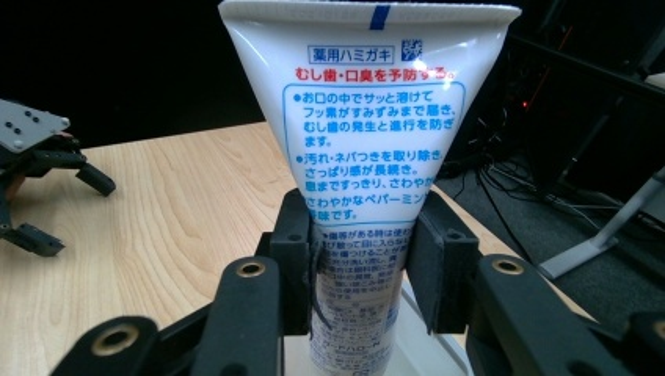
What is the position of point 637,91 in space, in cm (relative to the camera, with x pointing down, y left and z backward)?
(-23.4, -74.2, -82.3)

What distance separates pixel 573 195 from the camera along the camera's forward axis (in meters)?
1.696

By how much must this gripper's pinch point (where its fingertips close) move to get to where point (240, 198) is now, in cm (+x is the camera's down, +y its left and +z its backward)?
(0.7, 12.5, -32.4)

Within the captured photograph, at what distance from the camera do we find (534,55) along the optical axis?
3.208ft

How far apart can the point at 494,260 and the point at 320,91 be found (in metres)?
0.051

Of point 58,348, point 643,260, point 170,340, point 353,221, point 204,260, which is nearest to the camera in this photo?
point 170,340

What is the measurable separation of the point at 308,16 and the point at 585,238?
179.2cm

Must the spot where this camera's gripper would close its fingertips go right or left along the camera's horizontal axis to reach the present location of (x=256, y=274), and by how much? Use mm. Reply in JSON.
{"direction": "left", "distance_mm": 24}

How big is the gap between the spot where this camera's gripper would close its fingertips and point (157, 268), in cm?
30.1

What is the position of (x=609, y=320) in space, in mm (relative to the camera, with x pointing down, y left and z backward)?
(451, -941, -1148)

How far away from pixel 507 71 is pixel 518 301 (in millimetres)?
1758

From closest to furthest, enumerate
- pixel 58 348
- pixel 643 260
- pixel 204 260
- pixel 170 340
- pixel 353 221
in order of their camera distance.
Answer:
1. pixel 170 340
2. pixel 353 221
3. pixel 58 348
4. pixel 204 260
5. pixel 643 260

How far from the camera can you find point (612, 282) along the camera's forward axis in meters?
1.286

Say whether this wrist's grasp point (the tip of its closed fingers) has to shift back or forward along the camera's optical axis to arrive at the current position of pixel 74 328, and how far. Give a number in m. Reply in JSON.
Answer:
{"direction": "forward", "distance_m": 0.173}

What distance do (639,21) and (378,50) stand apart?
1.772m

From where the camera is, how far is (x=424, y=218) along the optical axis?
0.277ft

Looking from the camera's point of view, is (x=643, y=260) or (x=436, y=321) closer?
(x=436, y=321)

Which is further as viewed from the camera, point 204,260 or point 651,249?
point 651,249

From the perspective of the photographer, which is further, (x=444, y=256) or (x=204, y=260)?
(x=204, y=260)

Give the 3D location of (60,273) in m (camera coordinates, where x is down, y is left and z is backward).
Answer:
(0.082, 0.258, -0.321)

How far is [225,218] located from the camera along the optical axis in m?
0.405

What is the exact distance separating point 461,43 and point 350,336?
3.24 inches

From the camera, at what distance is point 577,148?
4.860ft

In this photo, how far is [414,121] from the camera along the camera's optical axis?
0.249ft

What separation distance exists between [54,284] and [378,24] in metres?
0.381

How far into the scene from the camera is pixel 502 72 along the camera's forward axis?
1539mm

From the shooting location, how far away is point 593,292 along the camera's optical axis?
1.237m
